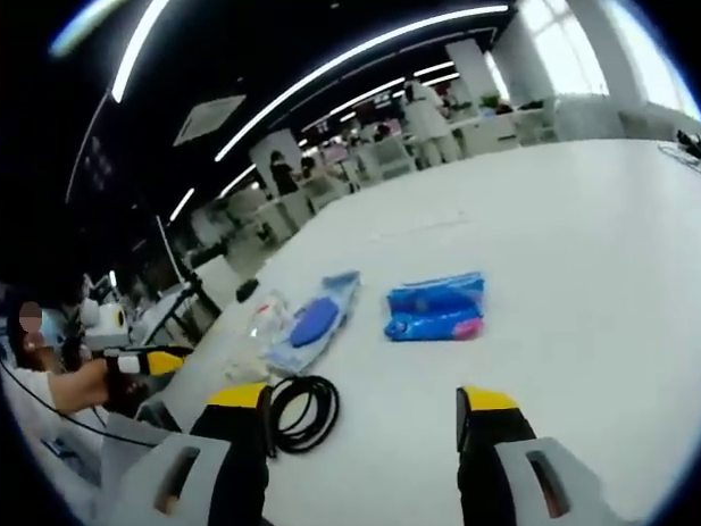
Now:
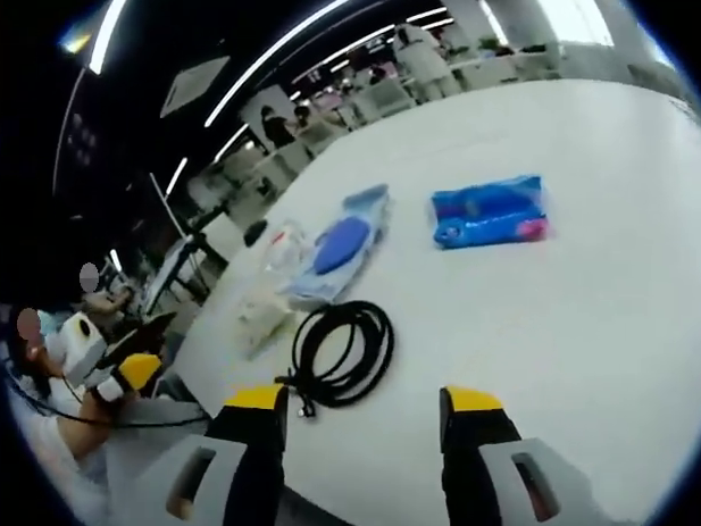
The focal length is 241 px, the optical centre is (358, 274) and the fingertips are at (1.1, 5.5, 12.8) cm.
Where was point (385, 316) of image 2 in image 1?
[335, 391]
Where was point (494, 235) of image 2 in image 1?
[434, 333]
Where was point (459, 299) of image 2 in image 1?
[394, 385]
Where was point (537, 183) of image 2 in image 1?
[481, 285]
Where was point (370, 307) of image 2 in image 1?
[325, 382]
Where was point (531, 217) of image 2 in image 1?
[469, 317]
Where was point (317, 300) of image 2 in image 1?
[288, 370]
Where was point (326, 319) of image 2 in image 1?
[292, 387]
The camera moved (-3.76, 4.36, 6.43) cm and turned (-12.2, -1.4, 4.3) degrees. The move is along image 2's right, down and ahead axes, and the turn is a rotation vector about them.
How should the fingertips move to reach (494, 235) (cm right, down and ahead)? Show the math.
Match in image 1: (434, 333)
Lens distortion: too large to triangulate
Depth by eye ≈ 21.3 cm
Right of the camera ≈ 13.8 cm
Down from the camera ≈ -4.0 cm
Offset = (right, down, depth) - fingertips = (13.8, -4.0, 21.3) - (1.1, 5.5, 12.8) = (12.7, -9.5, 8.5) cm
Between the fingers? no
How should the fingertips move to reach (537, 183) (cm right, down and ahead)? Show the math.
Match in image 1: (481, 285)
Lens distortion: too large to triangulate
Depth by eye ≈ 18.6 cm
Right of the camera ≈ 18.8 cm
Down from the camera ≈ -9.6 cm
Offset = (right, down, depth) - fingertips = (18.8, -9.6, 18.6) - (1.1, 5.5, 12.8) = (17.7, -15.1, 5.8) cm
Between the fingers? no
